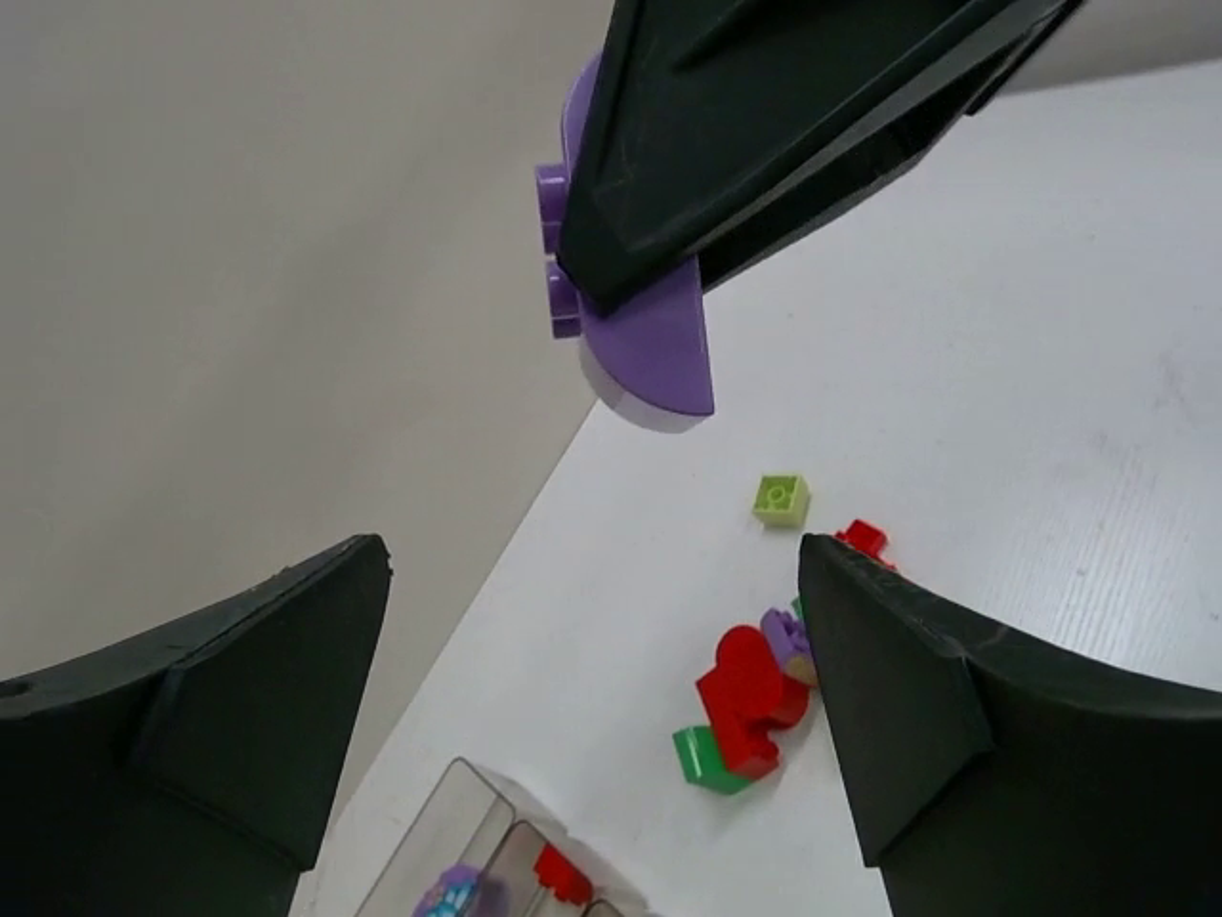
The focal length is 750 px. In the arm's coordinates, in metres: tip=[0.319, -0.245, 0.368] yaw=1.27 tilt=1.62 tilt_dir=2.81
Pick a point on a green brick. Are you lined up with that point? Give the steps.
Green brick: at (697, 749)
Spot straight below the gripper: (987, 897)
Offset right in the image ≈ -0.130 m
Offset up in the image ≈ 0.087 m
Image right, in the arm's axes = (cos(yaw), sin(yaw)) = (cos(1.27), sin(1.27)) = (0.296, 0.955)
Image up, in the arm's axes = (-sin(yaw), cos(yaw)) = (-0.955, 0.296)
Move = offset right · image right + offset up · image up = -0.130 · (0.296, 0.955) + 0.087 · (-0.955, 0.296) = (-0.122, -0.098) m
New position = tip + move = (0.319, -0.245) + (-0.122, -0.098) = (0.197, -0.343) m
Length of the move = √((-0.122)² + (-0.098)²) = 0.156 m
Lined up (within 0.02 m)? 0.156 ≥ 0.02, so no
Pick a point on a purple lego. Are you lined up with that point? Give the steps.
Purple lego: at (783, 629)
Spot straight below the gripper: (987, 897)
Offset right in the image ≈ -0.058 m
Offset up in the image ≈ 0.137 m
Image right, in the arm's axes = (cos(yaw), sin(yaw)) = (cos(1.27), sin(1.27)) = (0.296, 0.955)
Image up, in the arm's axes = (-sin(yaw), cos(yaw)) = (-0.955, 0.296)
Move = offset right · image right + offset up · image up = -0.058 · (0.296, 0.955) + 0.137 · (-0.955, 0.296) = (-0.148, -0.015) m
New position = tip + move = (0.319, -0.245) + (-0.148, -0.015) = (0.171, -0.260) m
Length of the move = √((-0.148)² + (-0.015)²) = 0.149 m
Lined up (within 0.02 m)? 0.149 ≥ 0.02, so no
